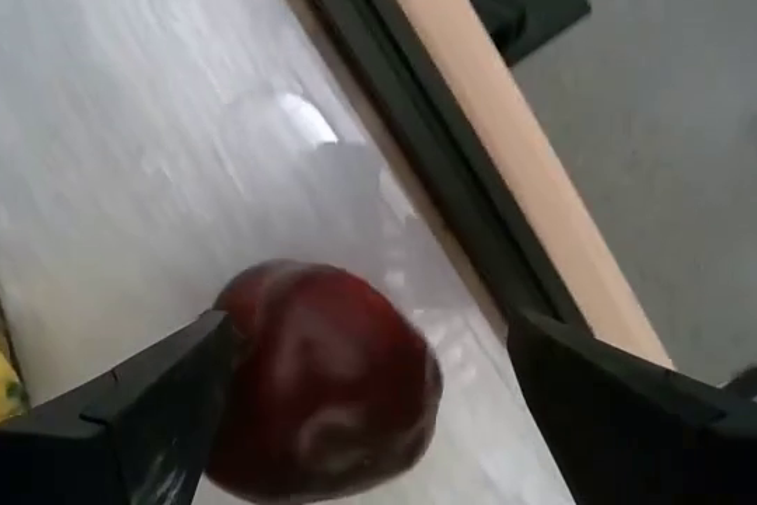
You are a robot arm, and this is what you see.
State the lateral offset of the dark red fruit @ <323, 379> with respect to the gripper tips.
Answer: 0.4 inches to the left.
